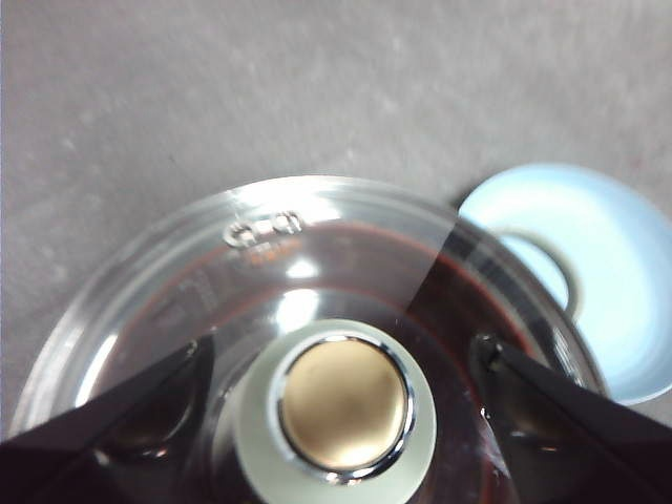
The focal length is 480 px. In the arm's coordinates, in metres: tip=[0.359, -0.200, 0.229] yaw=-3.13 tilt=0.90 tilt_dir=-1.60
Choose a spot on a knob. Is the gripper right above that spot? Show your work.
Knob: at (343, 404)
Where the gripper would land: (339, 375)
Error right in the image ≈ 0.001 m
Error up in the image ≈ -0.009 m
Image right, in the arm's axes = (cos(yaw), sin(yaw)) = (cos(-3.13), sin(-3.13)) = (-1.000, -0.012)
Image up, in the arm's axes = (-sin(yaw), cos(yaw)) = (0.012, -1.000)
Move = error right × image right + error up × image up = 0.001 × (-1.000, -0.012) + (-0.009) × (0.012, -1.000) = (-0.001, 0.009) m
New position = tip + move = (0.359, -0.200) + (-0.001, 0.009) = (0.358, -0.191) m
Length of the move = √((-0.001)² + 0.009²) = 0.009 m
Lined up (within 0.02 m)? 0.009 < 0.02, so yes
